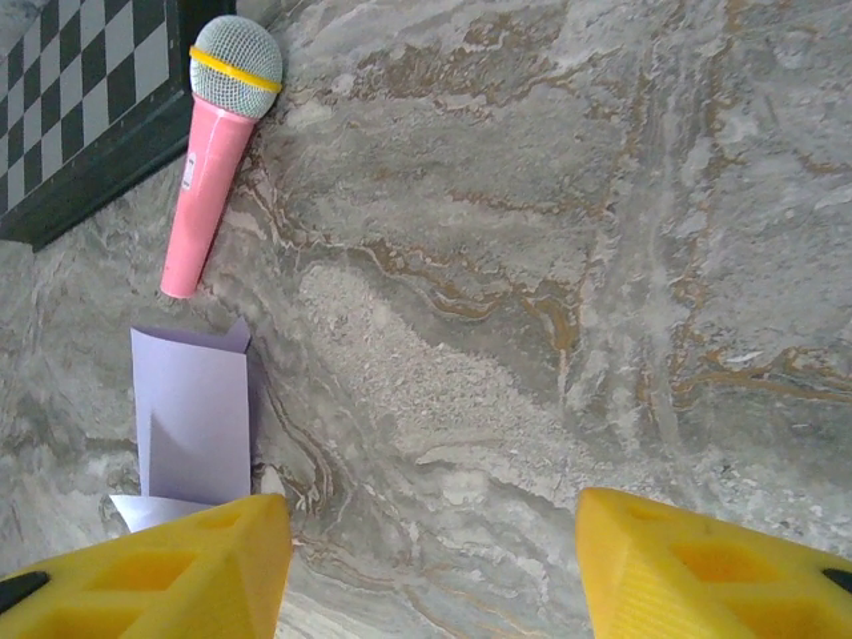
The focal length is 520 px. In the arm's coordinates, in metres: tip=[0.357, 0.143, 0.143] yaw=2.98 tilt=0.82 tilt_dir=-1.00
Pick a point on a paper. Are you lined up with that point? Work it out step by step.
Paper: at (191, 376)
Going straight down, the gripper lands at: (629, 448)
Gap right in the image ≈ -0.248 m
Gap up in the image ≈ 0.036 m
Image right, in the arm's axes = (cos(yaw), sin(yaw)) = (cos(2.98), sin(2.98)) = (-0.987, 0.161)
Image up, in the arm's axes = (-sin(yaw), cos(yaw)) = (-0.161, -0.987)
Move = gap right · image right + gap up · image up = -0.248 · (-0.987, 0.161) + 0.036 · (-0.161, -0.987) = (0.239, -0.075) m
New position = tip + move = (0.357, 0.143) + (0.239, -0.075) = (0.596, 0.068) m
Length of the move = √(0.239² + (-0.075)²) = 0.250 m
Lined up (within 0.02 m)? 0.250 ≥ 0.02, so no
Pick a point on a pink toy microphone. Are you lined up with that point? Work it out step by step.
Pink toy microphone: at (234, 67)
Going straight down, the gripper lands at: (629, 448)
Gap right in the image ≈ -0.182 m
Gap up in the image ≈ 0.202 m
Image right, in the arm's axes = (cos(yaw), sin(yaw)) = (cos(2.98), sin(2.98)) = (-0.987, 0.161)
Image up, in the arm's axes = (-sin(yaw), cos(yaw)) = (-0.161, -0.987)
Move = gap right · image right + gap up · image up = -0.182 · (-0.987, 0.161) + 0.202 · (-0.161, -0.987) = (0.147, -0.229) m
New position = tip + move = (0.357, 0.143) + (0.147, -0.229) = (0.504, -0.086) m
Length of the move = √(0.147² + (-0.229)²) = 0.272 m
Lined up (within 0.02 m)? 0.272 ≥ 0.02, so no
